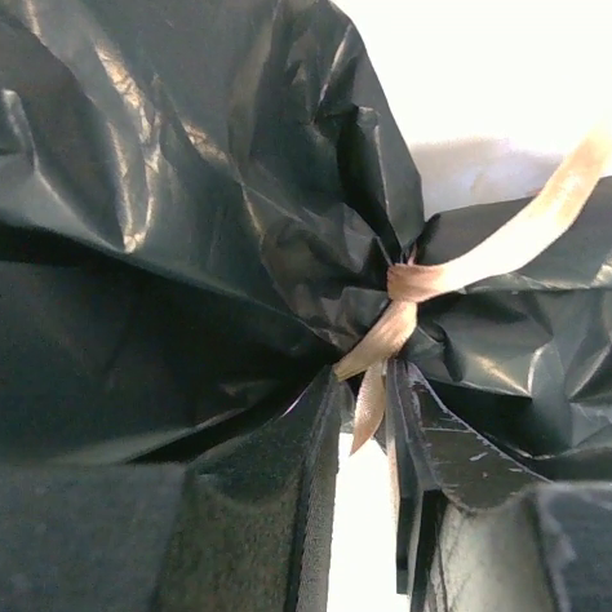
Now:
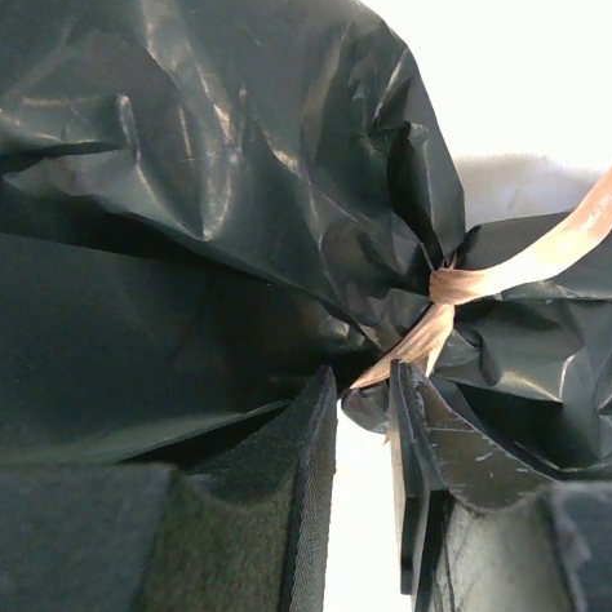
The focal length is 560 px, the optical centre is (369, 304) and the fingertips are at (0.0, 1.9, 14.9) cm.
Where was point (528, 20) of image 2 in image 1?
out of view
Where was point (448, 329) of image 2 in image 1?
[411, 327]
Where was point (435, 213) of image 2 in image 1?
[390, 203]
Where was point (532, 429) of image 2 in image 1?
[502, 420]
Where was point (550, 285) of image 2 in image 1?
[515, 277]
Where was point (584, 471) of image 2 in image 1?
[556, 458]
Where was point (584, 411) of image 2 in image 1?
[554, 400]
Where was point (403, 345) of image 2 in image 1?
[363, 345]
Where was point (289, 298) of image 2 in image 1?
[231, 305]
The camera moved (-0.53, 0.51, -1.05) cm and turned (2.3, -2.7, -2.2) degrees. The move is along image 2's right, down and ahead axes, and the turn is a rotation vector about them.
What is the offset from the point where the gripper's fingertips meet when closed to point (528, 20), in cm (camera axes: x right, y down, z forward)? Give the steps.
Match in image 1: out of view, so can't triangulate
Estimated depth: about 16.5 cm
Right of the camera = (x - centre x) * depth / focal length = (528 - 369) * 16.5 / 560 = 4.7 cm
Down from the camera = (y - centre y) * depth / focal length = (20 - 304) * 16.5 / 560 = -8.4 cm
Offset = (right, down, depth) - fingertips = (4.7, -8.4, 16.5) - (0.0, 1.9, 14.9) = (4.7, -10.3, 1.6) cm
Between the fingers? no
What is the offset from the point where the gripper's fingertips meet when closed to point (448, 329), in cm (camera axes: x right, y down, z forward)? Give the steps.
Match in image 1: (411, 327)
Lens distortion: small
Corrected for the turn = (411, 327) rotated by (-2.3, 2.7, 2.2) degrees = (436, 352)
Parallax in y = 352 - 329 = 23 px
Pixels from centre = 352 - 304 = 48 px
Depth = (focal length * move down - pixels from centre * move ahead) / parallax = (560 * 0.51 - 48 * (-1.05)) / 23 = (285.6 - (-50.4)) / 23 = 336 / 23 = 14.6 cm
Right of the camera = (x - centre x) * depth / focal length = (448 - 369) * 14.6 / 560 = 2.1 cm
Down from the camera = (y - centre y) * depth / focal length = (329 - 304) * 14.6 / 560 = 0.7 cm
Offset = (right, down, depth) - fingertips = (2.1, 0.7, 14.6) - (0.0, 1.9, 14.9) = (2.1, -1.2, -0.3) cm
Between the fingers? maybe
